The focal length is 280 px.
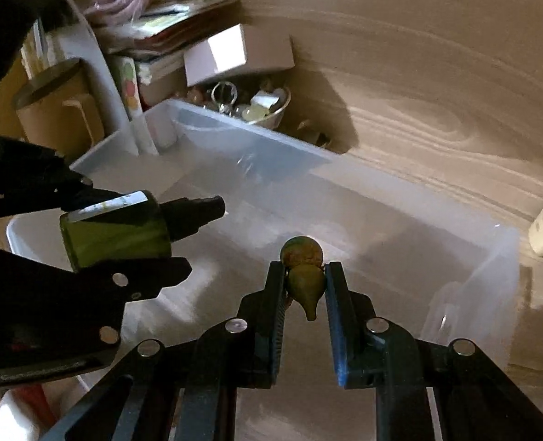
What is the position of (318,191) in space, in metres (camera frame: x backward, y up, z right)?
(-0.169, 0.017, 0.029)

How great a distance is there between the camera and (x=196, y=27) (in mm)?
208

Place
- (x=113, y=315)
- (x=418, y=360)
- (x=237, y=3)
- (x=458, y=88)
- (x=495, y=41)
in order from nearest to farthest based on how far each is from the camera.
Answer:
1. (x=418, y=360)
2. (x=113, y=315)
3. (x=495, y=41)
4. (x=458, y=88)
5. (x=237, y=3)

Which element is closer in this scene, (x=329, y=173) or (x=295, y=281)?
(x=295, y=281)

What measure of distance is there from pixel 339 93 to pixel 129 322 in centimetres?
25.4

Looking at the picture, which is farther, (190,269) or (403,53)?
(403,53)

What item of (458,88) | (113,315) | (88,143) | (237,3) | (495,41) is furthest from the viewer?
(88,143)

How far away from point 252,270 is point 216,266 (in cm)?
2.6

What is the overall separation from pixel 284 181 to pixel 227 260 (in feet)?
0.222

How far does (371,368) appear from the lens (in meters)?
0.065

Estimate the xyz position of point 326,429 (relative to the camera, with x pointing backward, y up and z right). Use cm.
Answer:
(-12.2, -11.5, 2.6)

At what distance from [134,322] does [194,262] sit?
0.204 ft

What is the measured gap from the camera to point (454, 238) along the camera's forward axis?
0.425 ft

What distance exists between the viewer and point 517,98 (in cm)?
14.2

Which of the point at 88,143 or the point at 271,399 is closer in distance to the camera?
the point at 271,399

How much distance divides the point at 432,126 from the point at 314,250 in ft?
0.572

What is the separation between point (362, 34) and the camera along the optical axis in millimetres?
186

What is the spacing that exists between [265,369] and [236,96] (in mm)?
207

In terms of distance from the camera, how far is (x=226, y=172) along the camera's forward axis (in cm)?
22.2

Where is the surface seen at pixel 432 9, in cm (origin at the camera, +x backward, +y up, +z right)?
(-13.9, 15.5, 11.5)

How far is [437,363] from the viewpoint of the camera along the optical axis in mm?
63

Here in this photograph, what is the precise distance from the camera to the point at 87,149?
0.820ft

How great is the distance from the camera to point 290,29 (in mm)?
216
